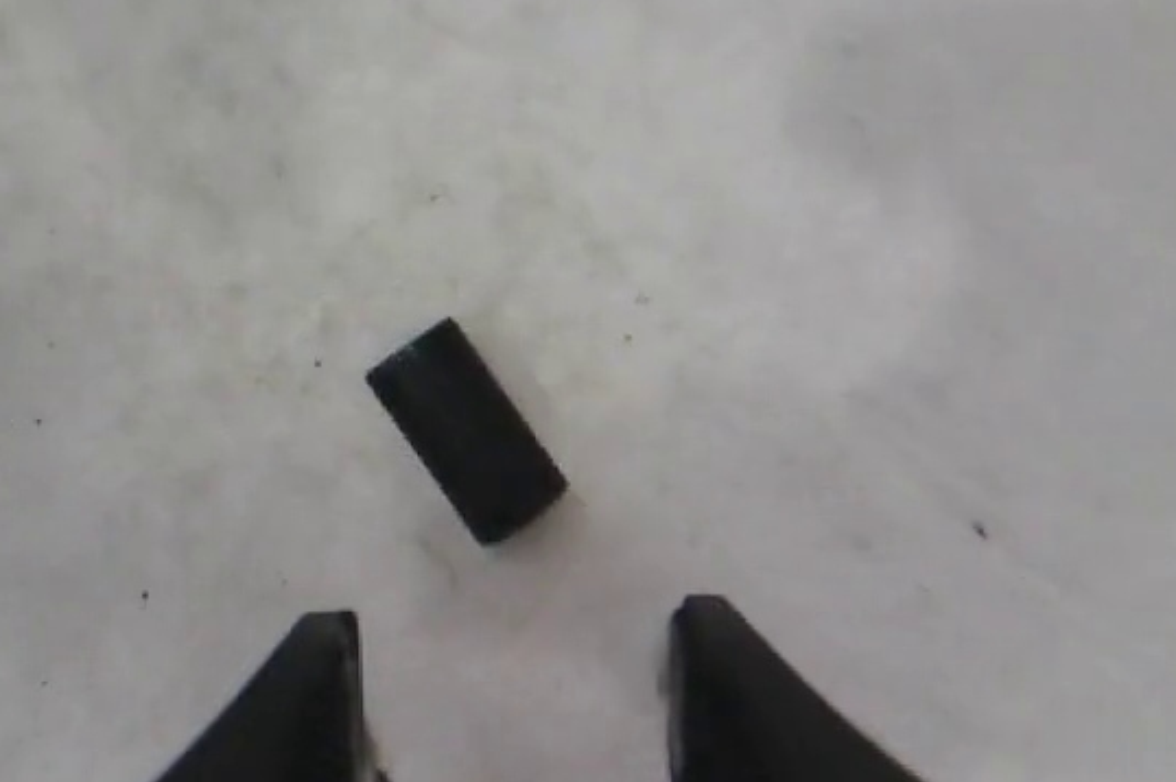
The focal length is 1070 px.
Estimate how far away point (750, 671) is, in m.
0.097
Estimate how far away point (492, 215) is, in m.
0.186
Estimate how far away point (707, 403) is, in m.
0.188
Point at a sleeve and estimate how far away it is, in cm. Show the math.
Position in the image: (466, 429)
Edge pixels: (405, 343), (530, 523)
Size in the image = √((530 - 405)² + (523 - 343)²) = 219 px
Actual size ≈ 3.7 cm
Depth = focal length · actual size / size in the image = 1070 · 3.7 / 219 = 18.1 cm
